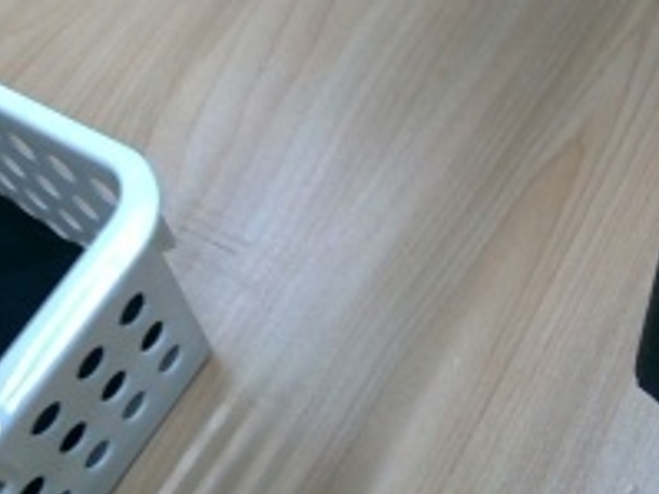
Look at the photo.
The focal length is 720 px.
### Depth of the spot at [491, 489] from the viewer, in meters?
0.185

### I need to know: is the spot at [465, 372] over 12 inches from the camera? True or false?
False

